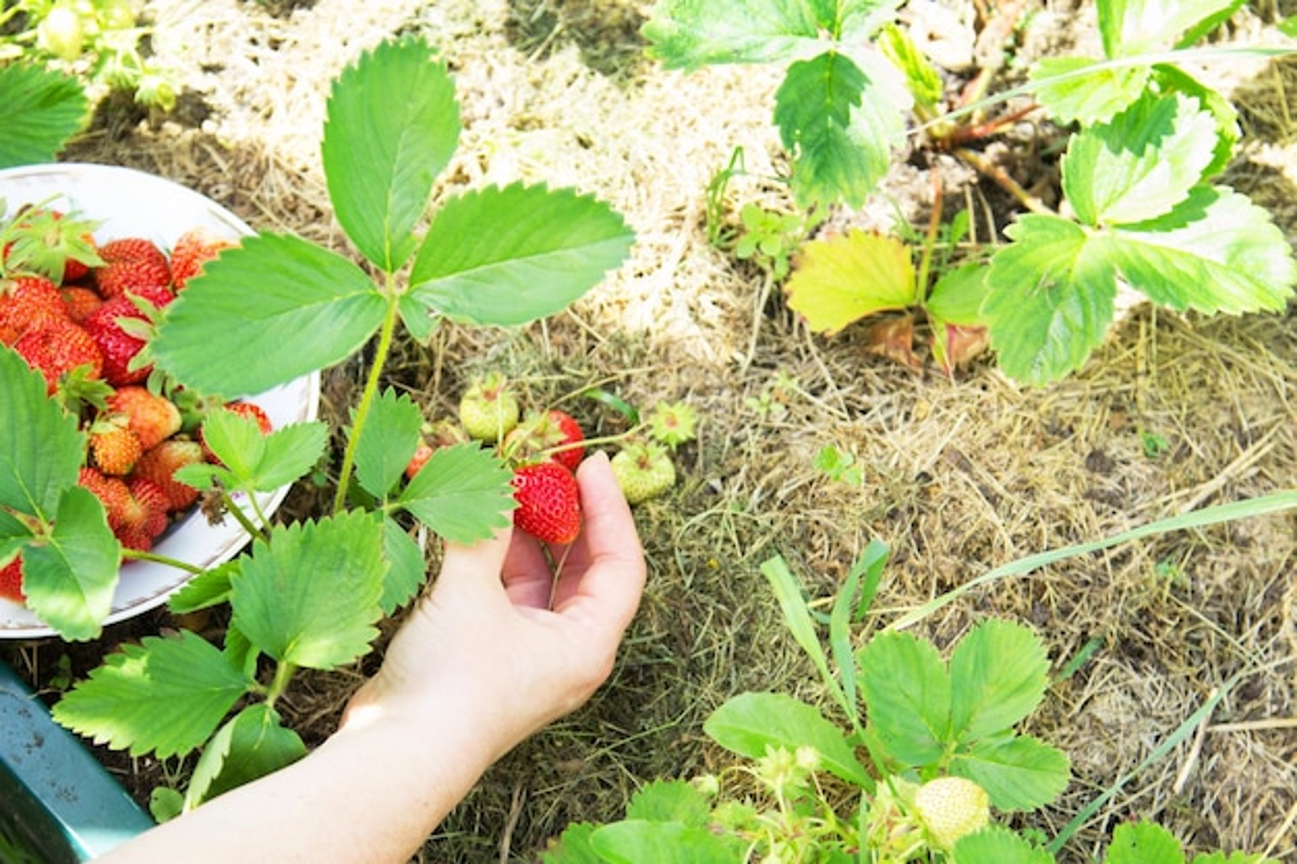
Operator: Any idea how wide the green leaf near 388,146 is? Answer in a sentence.
Robot: To grasp the green leaf near 388,146, the gripper must open about 4.0 cm.
Operator: Along its longest axis, how long is the strawberry cluster near 556,454? Answer in a sentence.
Robot: In the real world, the longest dimension of the strawberry cluster near 556,454 is about 9.9 cm.
Operator: Estimate the plant stem near 367,396's real width, not how big it looks in the image. Answer in a sentence.
Robot: The estimated width of the plant stem near 367,396 is 0.4 cm.
Operator: Which one's nearer, the green leaf near 388,146 or the strawberry cluster near 556,454? Answer in a sentence.
Robot: Between the green leaf near 388,146 and the strawberry cluster near 556,454, the lens is nearest to the green leaf.
Operator: Give me the depth of the plant stem near 367,396. Answer in a sentence.
Robot: The plant stem near 367,396 appears at a camera distance of 61.8 cm.
Operator: Estimate the true distance between the plant stem near 367,396 and the strawberry cluster near 556,454. Answer in a sentence.
Robot: The direct distance between the plant stem near 367,396 and the strawberry cluster near 556,454 works out to 15.9 cm.
Operator: Give an estimate of the overall length of the green leaf near 388,146. Answer in a sentence.
Robot: The estimated length of the green leaf near 388,146 is 6.9 cm.
